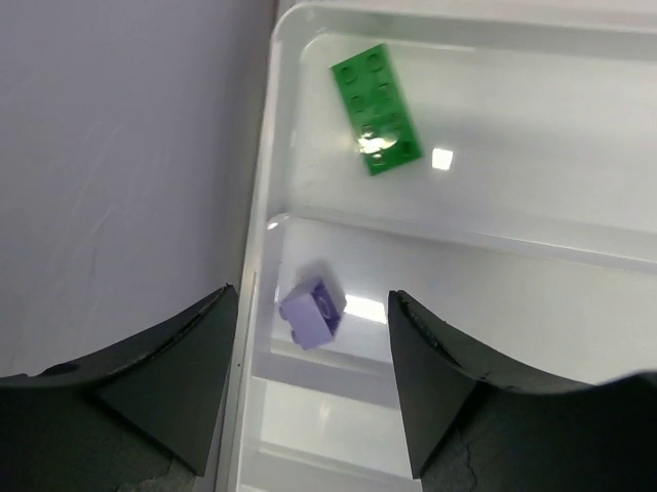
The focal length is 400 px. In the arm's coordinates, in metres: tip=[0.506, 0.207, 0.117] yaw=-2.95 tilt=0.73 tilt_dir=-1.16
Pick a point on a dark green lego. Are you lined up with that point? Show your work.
Dark green lego: pixel (376, 110)
Where the gripper would land if lowered straight down: (350, 250)
Error right in the image ≈ 0.014 m
Error up in the image ≈ 0.080 m
Image right, in the arm's axes = (cos(yaw), sin(yaw)) = (cos(-2.95), sin(-2.95)) = (-0.982, -0.190)
Image up, in the arm's axes = (-sin(yaw), cos(yaw)) = (0.190, -0.982)
Move = error right × image right + error up × image up = 0.014 × (-0.982, -0.190) + 0.080 × (0.190, -0.982) = (0.001, -0.081) m
Goal = tip + move = (0.506, 0.207) + (0.001, -0.081) = (0.507, 0.126) m
Length of the move = √(0.001² + (-0.081)²) = 0.081 m
Lined up (within 0.02 m)? 0.081 ≥ 0.02, so no
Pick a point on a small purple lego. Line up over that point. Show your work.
Small purple lego: pixel (311, 312)
Where the gripper would land if lowered straight down: (350, 250)
Error right in the image ≈ -0.017 m
Error up in the image ≈ -0.030 m
Image right, in the arm's axes = (cos(yaw), sin(yaw)) = (cos(-2.95), sin(-2.95)) = (-0.982, -0.190)
Image up, in the arm's axes = (-sin(yaw), cos(yaw)) = (0.190, -0.982)
Move = error right × image right + error up × image up = -0.017 × (-0.982, -0.190) + (-0.030) × (0.190, -0.982) = (0.011, 0.033) m
Goal = tip + move = (0.506, 0.207) + (0.011, 0.033) = (0.517, 0.240) m
Length of the move = √(0.011² + 0.033²) = 0.035 m
Lined up to begin with (within 0.02 m)? 0.035 ≥ 0.02, so no
